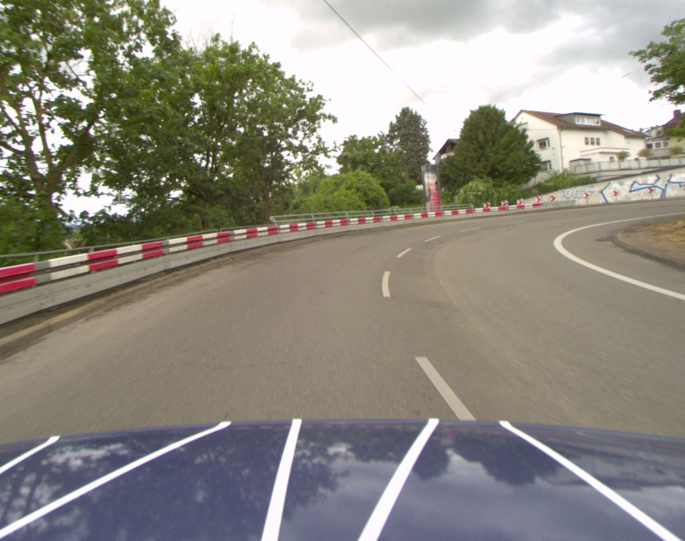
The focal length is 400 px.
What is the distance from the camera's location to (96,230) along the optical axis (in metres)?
12.3

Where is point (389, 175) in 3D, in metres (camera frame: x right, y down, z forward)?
(6.76, -14.49, 61.13)

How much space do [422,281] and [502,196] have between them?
123 feet

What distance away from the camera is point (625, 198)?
44836mm

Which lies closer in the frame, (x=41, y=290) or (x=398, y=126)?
(x=41, y=290)

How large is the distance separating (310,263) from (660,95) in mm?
22062

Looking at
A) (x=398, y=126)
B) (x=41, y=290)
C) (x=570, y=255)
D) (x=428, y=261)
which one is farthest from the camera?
(x=398, y=126)

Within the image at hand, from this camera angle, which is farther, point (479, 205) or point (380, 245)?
point (479, 205)

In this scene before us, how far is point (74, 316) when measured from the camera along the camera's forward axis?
19.8 feet

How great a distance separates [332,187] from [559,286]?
30.5 meters

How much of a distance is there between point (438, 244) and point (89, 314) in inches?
593

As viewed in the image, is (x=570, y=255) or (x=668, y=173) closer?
(x=570, y=255)

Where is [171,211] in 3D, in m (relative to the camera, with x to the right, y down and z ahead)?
(-6.61, -2.24, 14.68)

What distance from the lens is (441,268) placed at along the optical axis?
39.5 ft

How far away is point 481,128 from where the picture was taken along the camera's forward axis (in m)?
47.2

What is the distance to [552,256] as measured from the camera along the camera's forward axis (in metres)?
14.7

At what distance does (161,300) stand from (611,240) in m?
19.0

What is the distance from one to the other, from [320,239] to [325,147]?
6364 mm

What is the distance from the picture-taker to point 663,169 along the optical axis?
149 feet

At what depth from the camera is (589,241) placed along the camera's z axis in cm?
1898

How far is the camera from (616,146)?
52254 mm

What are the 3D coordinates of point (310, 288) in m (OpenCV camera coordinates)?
(-0.75, 0.37, 8.86)

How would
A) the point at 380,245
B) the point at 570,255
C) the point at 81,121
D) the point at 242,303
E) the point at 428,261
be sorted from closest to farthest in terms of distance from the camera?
the point at 242,303 < the point at 81,121 < the point at 428,261 < the point at 570,255 < the point at 380,245
